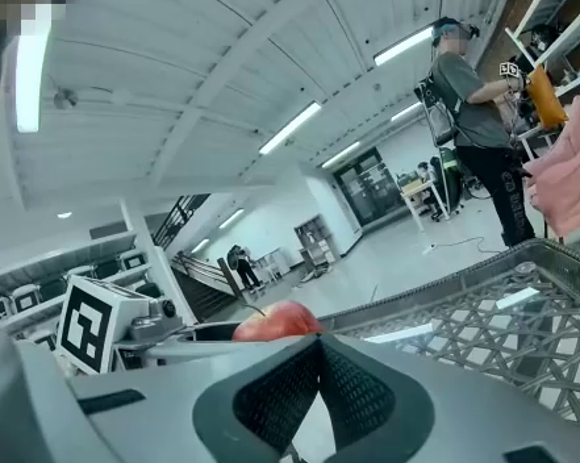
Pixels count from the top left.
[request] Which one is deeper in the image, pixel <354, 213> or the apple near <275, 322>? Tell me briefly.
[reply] The farther one is pixel <354, 213>.
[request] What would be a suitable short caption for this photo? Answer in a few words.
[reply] Gripper view inside a busy workshop
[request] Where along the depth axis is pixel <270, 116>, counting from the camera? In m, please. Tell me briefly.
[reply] Its depth is about 3.17 m.
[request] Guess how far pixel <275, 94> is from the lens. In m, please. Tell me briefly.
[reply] Its depth is about 2.70 m.
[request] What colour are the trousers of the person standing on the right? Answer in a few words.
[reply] Black
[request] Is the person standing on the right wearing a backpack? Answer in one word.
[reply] Yes
